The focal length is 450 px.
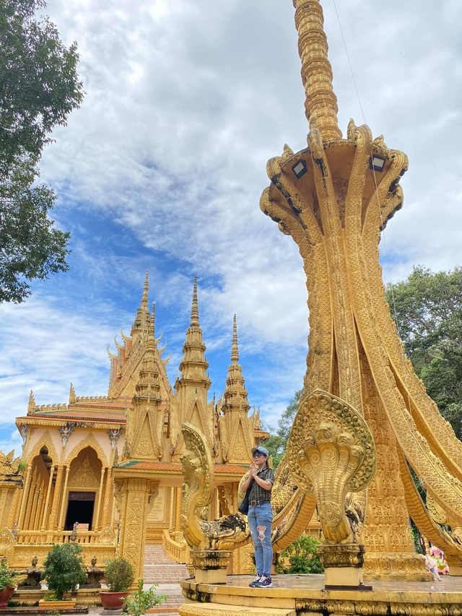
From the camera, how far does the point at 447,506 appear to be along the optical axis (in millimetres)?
4816

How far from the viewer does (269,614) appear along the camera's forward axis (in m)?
2.83

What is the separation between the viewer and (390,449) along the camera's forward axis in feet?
19.4

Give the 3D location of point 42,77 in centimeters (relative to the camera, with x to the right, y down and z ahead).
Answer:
(-334, -409, 797)

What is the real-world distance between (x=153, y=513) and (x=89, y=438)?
6.31 m

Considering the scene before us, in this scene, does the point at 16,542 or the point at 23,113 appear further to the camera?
the point at 16,542

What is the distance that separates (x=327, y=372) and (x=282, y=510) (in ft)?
6.20

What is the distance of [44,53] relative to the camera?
25.9ft

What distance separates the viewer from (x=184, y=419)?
1712cm

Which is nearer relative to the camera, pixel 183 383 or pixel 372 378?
pixel 372 378

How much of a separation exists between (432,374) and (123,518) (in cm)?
1222

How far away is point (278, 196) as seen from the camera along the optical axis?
7672 millimetres

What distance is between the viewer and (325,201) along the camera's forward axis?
6.94 meters

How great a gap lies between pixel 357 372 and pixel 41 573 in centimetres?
1003

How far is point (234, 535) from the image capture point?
171 inches

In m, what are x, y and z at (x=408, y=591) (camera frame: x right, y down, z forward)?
(1.29, 2.05, 3.25)

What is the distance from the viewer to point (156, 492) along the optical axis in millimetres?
12938

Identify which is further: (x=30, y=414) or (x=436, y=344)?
(x=30, y=414)

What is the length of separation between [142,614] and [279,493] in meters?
4.04

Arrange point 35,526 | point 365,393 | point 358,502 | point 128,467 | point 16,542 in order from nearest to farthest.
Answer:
1. point 358,502
2. point 365,393
3. point 128,467
4. point 16,542
5. point 35,526

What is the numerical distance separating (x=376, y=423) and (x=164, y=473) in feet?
23.7

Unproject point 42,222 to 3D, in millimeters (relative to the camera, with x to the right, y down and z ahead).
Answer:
(-3835, -1745, 9117)

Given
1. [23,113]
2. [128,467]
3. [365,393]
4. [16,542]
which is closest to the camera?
[365,393]
